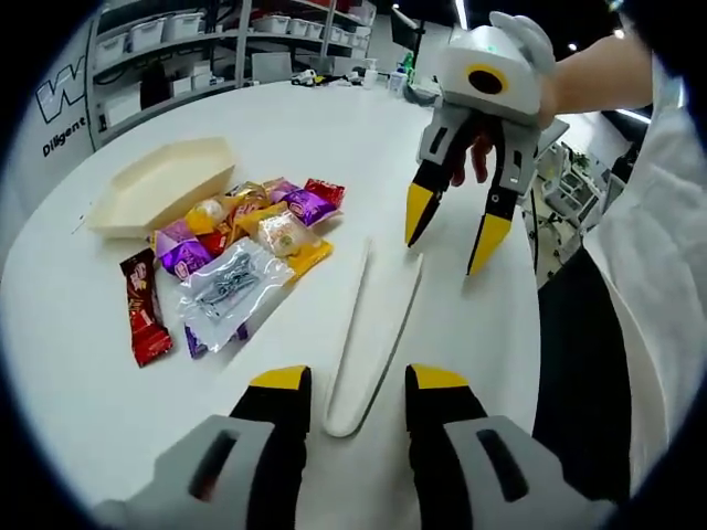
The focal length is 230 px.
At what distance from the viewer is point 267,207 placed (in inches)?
7.82

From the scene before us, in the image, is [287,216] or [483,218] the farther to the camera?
[287,216]

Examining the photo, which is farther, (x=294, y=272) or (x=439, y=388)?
(x=294, y=272)

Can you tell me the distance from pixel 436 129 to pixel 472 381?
0.634 feet

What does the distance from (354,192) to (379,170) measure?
3.02 inches

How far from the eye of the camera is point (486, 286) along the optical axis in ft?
0.639

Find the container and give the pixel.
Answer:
(160, 181)

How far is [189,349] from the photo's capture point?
0.112m

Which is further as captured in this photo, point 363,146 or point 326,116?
point 326,116

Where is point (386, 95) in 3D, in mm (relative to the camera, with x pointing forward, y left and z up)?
(923, -139, 832)

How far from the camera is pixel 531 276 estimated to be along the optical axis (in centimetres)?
21.8

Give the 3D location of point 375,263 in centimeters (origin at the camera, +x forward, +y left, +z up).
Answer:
(19.0, -1.4, 0.1)

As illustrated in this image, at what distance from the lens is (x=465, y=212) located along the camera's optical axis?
0.272 m

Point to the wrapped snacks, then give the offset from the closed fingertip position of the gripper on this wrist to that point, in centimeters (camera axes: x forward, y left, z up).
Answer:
(238, 250), offset (3.2, 8.6, 6.1)

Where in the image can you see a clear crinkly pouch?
(227, 282)

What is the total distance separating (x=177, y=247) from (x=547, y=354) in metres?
0.318

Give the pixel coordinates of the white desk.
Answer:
(87,364)

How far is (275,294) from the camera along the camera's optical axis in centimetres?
15.2

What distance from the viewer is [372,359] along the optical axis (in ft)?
0.450

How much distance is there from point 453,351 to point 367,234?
4.88 inches

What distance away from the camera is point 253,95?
643mm
